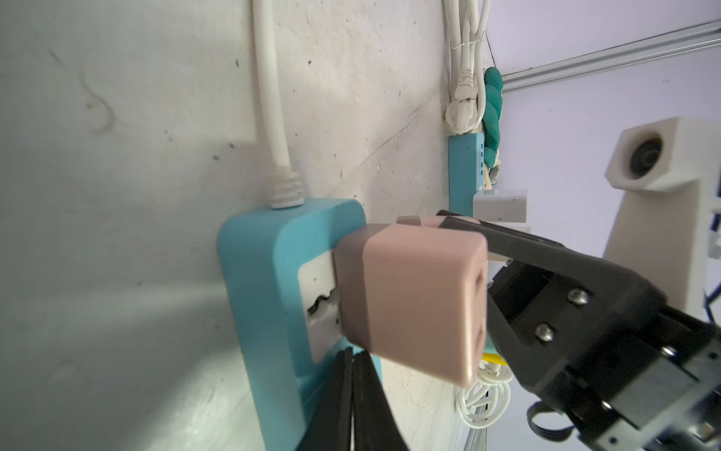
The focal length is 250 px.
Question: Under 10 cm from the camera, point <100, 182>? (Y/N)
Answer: Y.

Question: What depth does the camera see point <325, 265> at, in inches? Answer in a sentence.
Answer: The distance between the lens and point <325, 265> is 3.5 in.

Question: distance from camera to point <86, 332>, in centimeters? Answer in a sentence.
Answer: Measured from the camera, point <86, 332> is 6.4 cm away.

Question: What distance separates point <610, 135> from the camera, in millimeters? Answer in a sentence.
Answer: In camera coordinates, point <610, 135> has a depth of 525 mm.

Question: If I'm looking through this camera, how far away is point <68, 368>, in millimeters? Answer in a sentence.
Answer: From the viewpoint of this photo, point <68, 368> is 62 mm away.

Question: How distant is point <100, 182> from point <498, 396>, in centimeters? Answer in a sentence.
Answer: Point <498, 396> and point <100, 182> sit about 48.1 cm from each other.

